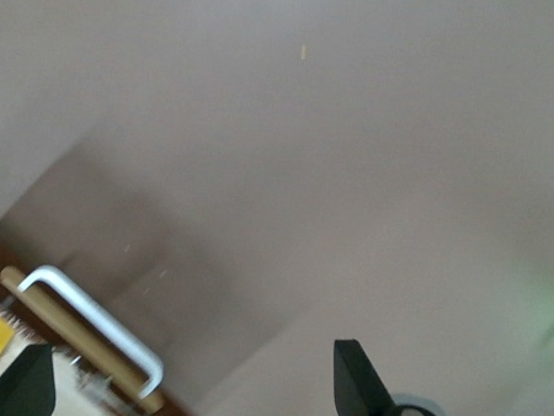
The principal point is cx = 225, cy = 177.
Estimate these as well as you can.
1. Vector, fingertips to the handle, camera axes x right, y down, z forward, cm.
(-11.0, 7.9, 30.4)
